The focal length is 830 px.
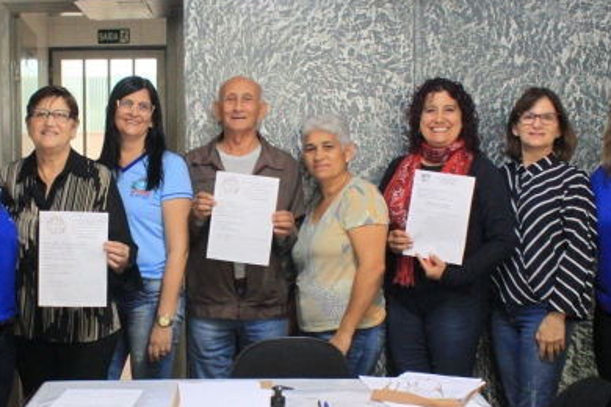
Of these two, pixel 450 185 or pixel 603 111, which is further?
pixel 603 111

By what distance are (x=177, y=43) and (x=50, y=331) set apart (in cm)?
261

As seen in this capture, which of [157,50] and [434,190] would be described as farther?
[157,50]

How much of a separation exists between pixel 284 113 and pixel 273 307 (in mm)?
962

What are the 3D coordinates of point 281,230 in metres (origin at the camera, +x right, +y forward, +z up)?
(-0.10, 3.28, -0.11)

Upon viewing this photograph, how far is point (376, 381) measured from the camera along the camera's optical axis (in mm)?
2625

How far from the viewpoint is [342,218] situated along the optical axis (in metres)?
3.26

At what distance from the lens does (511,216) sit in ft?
11.0

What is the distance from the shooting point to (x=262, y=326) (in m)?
3.28

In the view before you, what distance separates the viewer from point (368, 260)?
322 centimetres

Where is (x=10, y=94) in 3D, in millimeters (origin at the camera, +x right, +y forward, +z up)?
(-1867, 5126, 694)

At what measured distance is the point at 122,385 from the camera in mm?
2558

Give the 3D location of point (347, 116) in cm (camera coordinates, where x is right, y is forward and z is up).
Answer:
(18, 384, 39)

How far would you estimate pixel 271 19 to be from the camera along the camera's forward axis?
150 inches

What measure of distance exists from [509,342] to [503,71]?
48.4 inches

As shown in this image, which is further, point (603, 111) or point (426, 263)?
point (603, 111)

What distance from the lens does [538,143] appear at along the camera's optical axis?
347 centimetres

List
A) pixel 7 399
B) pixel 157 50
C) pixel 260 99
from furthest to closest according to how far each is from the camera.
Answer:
pixel 157 50 → pixel 260 99 → pixel 7 399

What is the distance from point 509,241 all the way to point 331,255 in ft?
2.23

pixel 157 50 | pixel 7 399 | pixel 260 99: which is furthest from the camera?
pixel 157 50

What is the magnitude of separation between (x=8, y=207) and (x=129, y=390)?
36.4 inches

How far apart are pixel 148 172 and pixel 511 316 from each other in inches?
61.7

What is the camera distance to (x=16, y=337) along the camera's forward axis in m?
2.96
